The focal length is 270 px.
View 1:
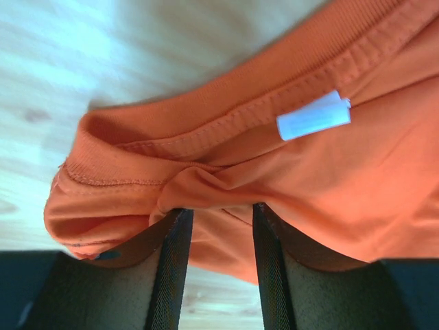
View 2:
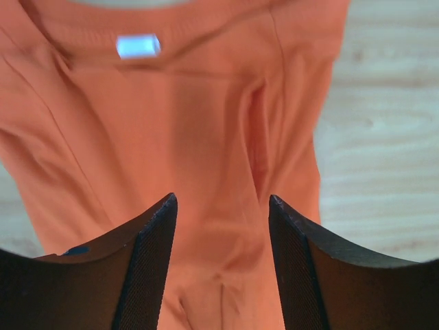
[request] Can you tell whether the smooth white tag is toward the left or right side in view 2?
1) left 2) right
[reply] 1) left
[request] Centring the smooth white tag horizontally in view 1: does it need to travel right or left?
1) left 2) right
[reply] 1) left
